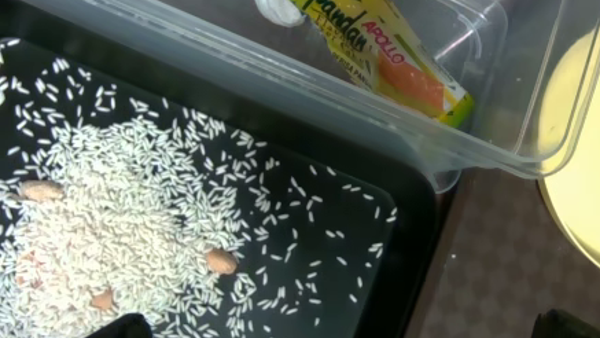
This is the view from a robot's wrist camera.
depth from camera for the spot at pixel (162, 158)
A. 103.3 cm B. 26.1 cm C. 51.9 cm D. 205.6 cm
B
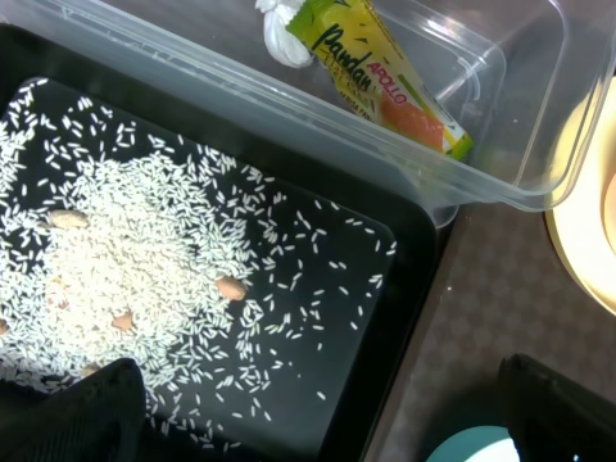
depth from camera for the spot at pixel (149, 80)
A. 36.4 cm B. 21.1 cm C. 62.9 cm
B
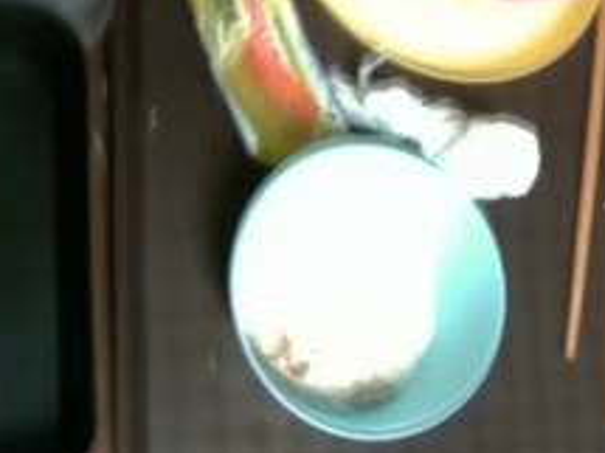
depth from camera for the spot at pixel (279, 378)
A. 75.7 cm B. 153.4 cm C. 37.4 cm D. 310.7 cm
C
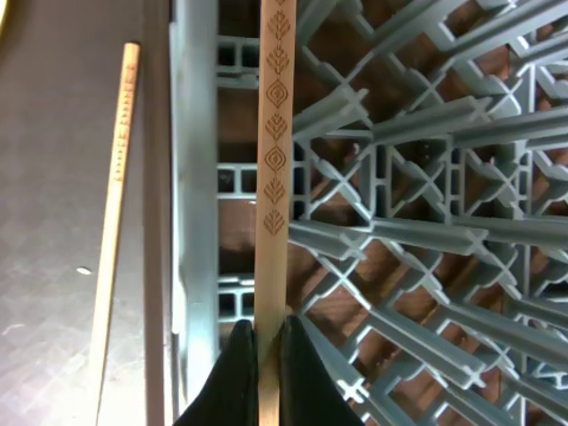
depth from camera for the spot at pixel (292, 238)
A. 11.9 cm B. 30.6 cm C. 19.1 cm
C
